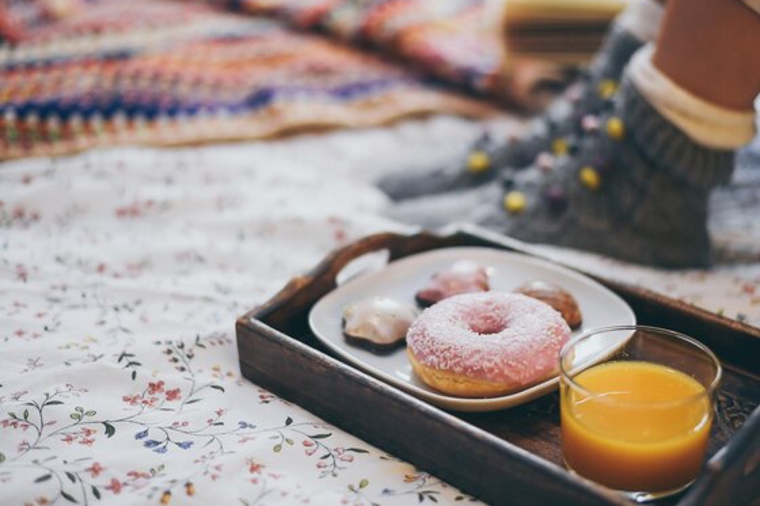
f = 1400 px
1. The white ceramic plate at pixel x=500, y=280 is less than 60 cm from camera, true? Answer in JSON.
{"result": false}
